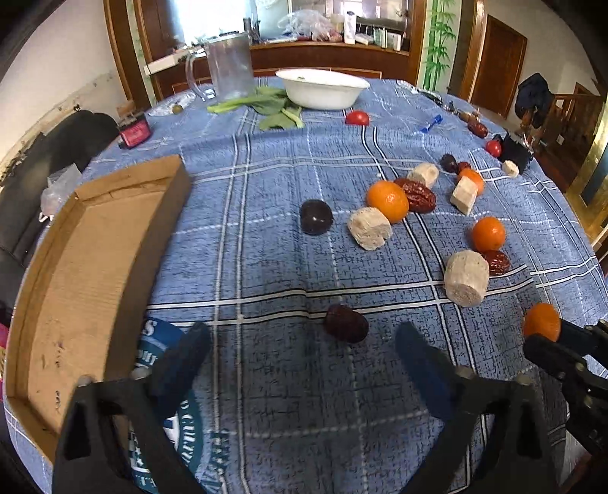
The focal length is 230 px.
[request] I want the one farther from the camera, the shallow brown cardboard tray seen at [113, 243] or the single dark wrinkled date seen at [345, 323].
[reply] the shallow brown cardboard tray
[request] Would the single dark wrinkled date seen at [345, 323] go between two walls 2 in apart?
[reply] yes
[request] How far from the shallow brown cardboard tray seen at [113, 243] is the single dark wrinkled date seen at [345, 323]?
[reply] approx. 9.0 in
